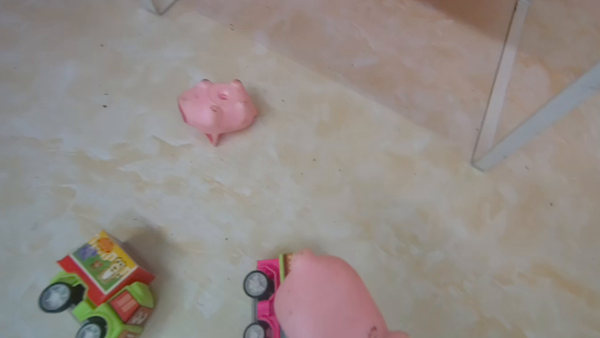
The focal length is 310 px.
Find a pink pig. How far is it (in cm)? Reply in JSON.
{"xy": [218, 109], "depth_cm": 19.2}
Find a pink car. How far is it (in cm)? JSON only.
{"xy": [263, 335], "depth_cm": 15.1}
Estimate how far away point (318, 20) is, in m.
0.271
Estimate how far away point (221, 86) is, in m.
0.202
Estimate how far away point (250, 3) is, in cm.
26.6
